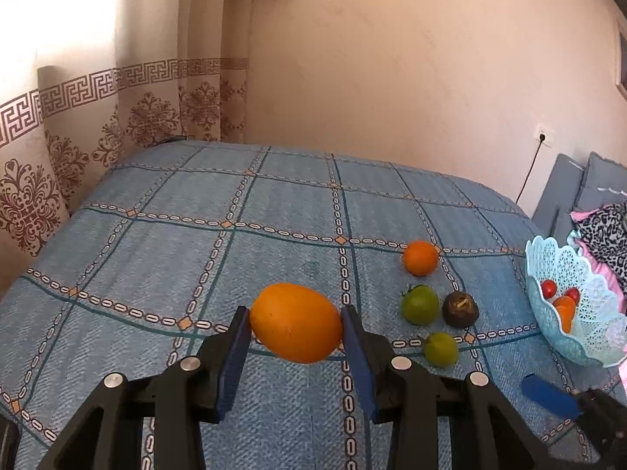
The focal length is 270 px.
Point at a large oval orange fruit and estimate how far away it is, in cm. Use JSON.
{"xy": [294, 321], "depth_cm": 10.9}
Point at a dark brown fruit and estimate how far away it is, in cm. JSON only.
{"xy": [461, 313], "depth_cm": 20.6}
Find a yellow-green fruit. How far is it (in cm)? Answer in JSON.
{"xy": [439, 346], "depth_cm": 17.6}
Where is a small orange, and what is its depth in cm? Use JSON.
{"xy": [420, 256], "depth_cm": 25.2}
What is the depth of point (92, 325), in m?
0.167
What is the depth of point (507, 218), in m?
0.378
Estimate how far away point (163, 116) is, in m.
0.500
